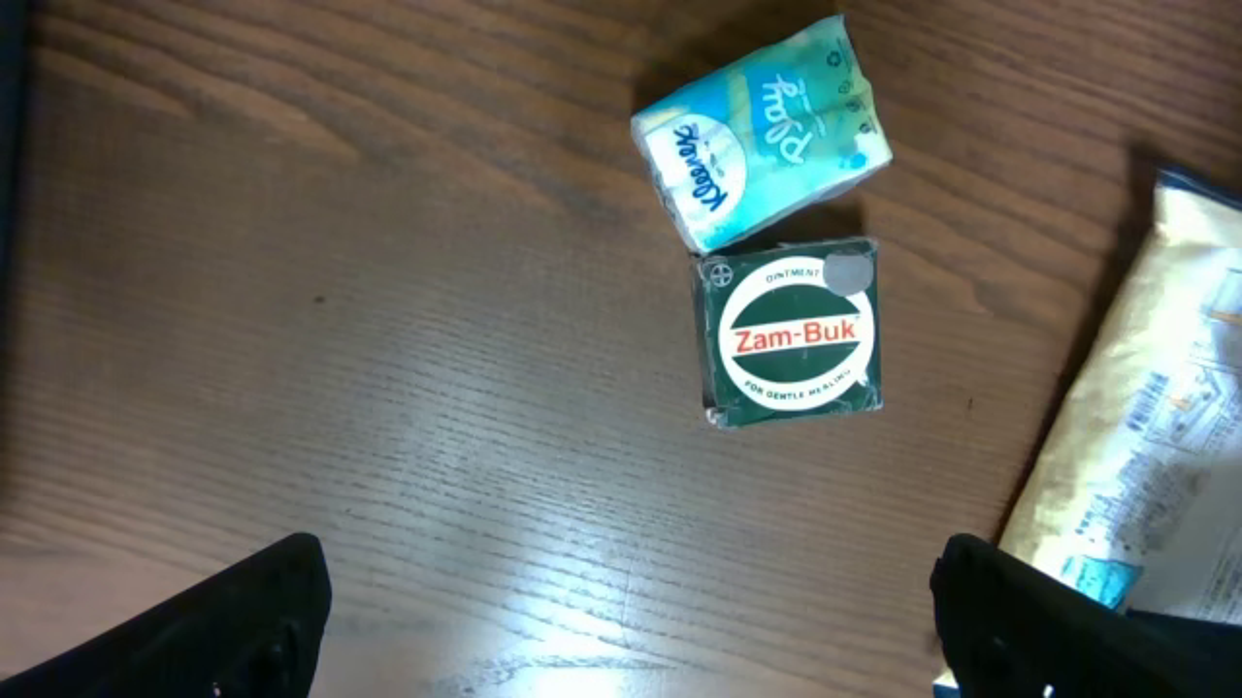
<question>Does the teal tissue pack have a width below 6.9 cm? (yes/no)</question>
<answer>Yes.</answer>
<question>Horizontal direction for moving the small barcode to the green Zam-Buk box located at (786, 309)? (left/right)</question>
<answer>Left.</answer>
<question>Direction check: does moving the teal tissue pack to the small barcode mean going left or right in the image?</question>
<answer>Right.</answer>
